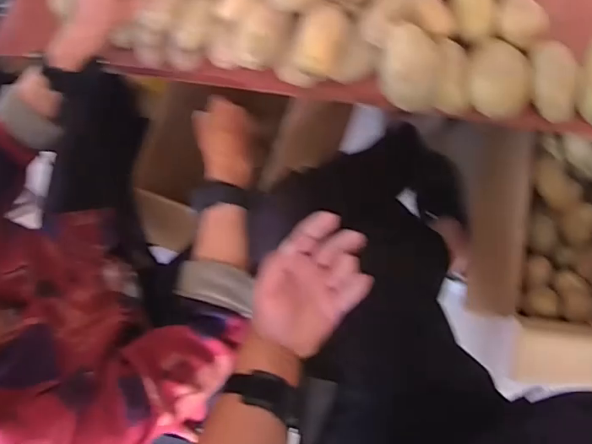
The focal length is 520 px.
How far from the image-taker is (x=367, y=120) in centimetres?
91.8

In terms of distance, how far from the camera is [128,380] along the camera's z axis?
1.588 ft

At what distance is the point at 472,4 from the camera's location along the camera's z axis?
526mm

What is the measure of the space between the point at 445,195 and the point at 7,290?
26.92 inches

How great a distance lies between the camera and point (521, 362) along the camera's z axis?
67.6cm

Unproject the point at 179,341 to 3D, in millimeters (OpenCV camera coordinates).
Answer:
(-128, 132, 548)

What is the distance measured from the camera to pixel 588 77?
18.10 inches

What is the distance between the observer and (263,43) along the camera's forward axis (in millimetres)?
566

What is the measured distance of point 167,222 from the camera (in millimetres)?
1062

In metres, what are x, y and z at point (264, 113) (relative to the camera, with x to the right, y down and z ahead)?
(-0.072, -0.239, 1.139)

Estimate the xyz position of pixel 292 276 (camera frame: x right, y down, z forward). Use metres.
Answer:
(-0.004, 0.052, 0.493)

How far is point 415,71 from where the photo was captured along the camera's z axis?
512 millimetres

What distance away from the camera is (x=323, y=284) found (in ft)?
1.593
